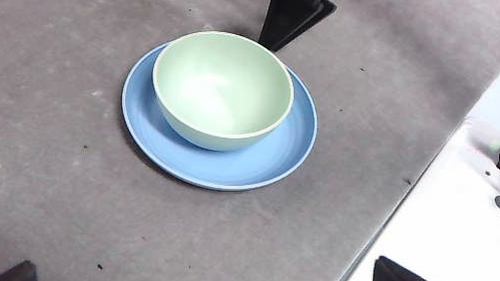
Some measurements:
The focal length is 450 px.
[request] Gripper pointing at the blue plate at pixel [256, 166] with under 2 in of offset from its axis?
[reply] No
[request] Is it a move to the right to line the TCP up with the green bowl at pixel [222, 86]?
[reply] Yes
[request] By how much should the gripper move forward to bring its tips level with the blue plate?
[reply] 12.3 in
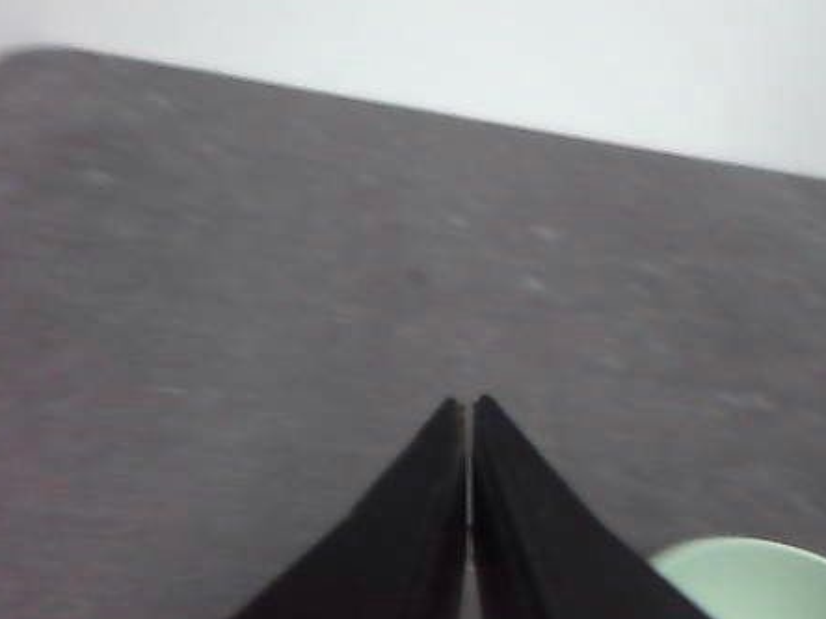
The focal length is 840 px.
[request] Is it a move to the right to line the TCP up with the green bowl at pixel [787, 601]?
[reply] Yes
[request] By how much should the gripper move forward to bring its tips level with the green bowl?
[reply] 5.5 in
